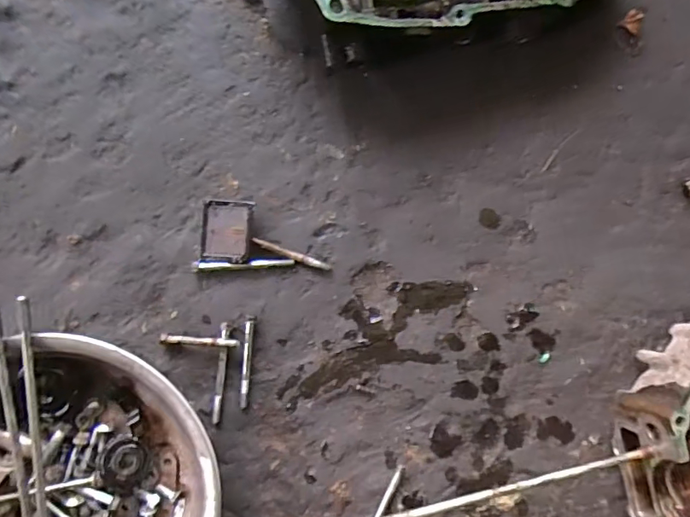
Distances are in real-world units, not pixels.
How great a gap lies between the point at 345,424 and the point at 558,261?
19.7 cm

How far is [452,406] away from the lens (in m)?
0.353

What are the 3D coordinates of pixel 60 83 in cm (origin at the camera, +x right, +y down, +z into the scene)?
(-19.9, -12.2, 34.0)

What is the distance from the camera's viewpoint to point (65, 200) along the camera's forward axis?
1.115ft

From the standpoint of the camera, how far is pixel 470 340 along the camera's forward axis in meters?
0.356

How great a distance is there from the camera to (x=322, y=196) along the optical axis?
351mm

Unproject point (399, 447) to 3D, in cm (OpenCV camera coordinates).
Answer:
(3.9, 13.7, 35.3)

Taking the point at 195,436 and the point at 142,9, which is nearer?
the point at 195,436

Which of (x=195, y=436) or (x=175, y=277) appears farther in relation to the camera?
(x=175, y=277)

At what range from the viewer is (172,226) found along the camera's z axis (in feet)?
1.133

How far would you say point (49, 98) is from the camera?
1.109 ft

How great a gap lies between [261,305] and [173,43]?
197mm

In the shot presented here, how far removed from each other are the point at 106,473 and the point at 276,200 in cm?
21.4

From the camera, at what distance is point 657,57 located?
0.373 m

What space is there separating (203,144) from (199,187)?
0.031m

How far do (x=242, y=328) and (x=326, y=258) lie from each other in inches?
3.00

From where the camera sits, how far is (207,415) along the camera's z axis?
0.341 meters

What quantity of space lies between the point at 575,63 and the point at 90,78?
1.162 ft

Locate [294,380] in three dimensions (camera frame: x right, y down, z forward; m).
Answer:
(-0.036, 0.088, 0.350)

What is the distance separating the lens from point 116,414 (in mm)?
338
